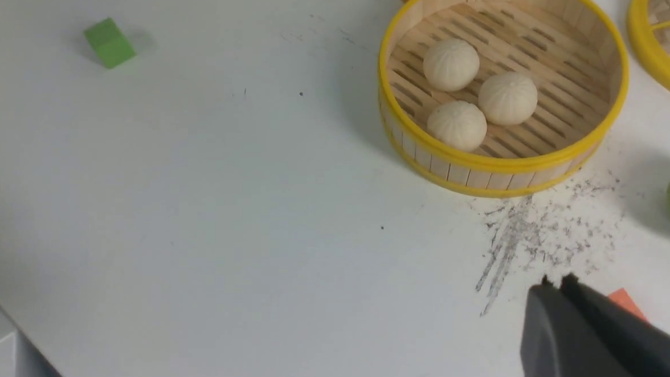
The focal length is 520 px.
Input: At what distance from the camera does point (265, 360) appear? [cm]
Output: Somewhere near 44.5cm.
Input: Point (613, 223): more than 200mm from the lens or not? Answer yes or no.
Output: Yes
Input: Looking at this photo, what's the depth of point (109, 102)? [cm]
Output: 60.0cm, roughly.
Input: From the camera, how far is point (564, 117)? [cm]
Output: It's 47.3cm away.
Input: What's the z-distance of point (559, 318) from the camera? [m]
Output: Depth: 0.093m.
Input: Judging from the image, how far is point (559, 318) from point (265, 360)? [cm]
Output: 38.6cm
